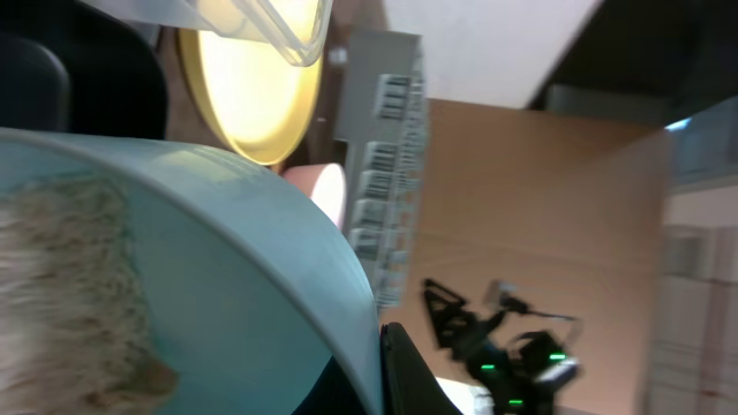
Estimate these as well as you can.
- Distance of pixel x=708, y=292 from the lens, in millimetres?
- Approx. 2234 mm.
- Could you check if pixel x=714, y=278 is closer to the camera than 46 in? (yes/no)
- No.
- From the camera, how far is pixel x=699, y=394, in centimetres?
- Approx. 222 cm.
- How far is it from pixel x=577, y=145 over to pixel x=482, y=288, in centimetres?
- Approx. 50 cm.
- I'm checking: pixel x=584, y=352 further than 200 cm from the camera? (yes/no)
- No.
